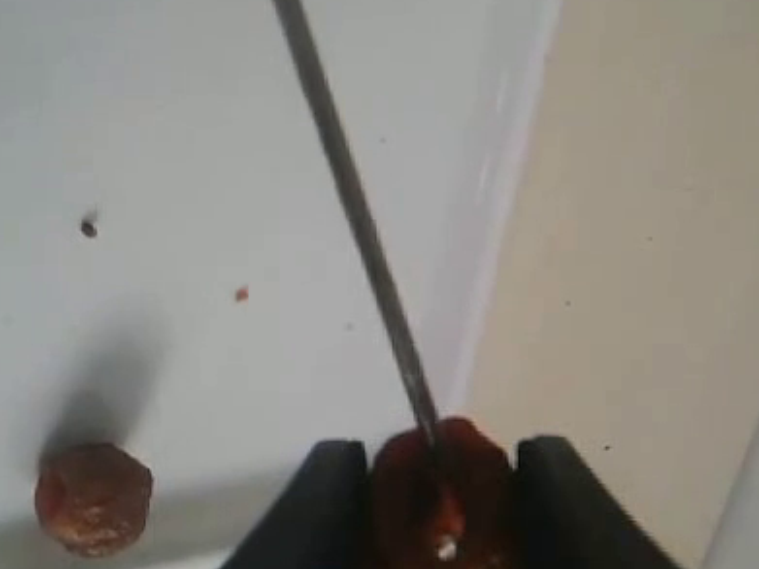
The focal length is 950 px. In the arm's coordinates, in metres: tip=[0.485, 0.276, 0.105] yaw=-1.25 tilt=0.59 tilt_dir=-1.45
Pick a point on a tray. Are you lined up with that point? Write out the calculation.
Tray: pixel (70, 160)
Spot straight below the gripper: (133, 185)
Error right in the image ≈ -0.012 m
Error up in the image ≈ 0.008 m
Image right, in the arm's axes = (cos(yaw), sin(yaw)) = (cos(-1.25), sin(-1.25)) = (0.315, -0.949)
Image up, in the arm's axes = (-sin(yaw), cos(yaw)) = (0.949, 0.315)
Move = error right · image right + error up · image up = -0.012 · (0.315, -0.949) + 0.008 · (0.949, 0.315) = (0.004, 0.014) m
Goal = tip + move = (0.485, 0.276) + (0.004, 0.014) = (0.489, 0.290) m
Length of the move = √(0.004² + 0.014²) = 0.015 m
Lined up (within 0.02 m)? 0.015 < 0.02, so yes
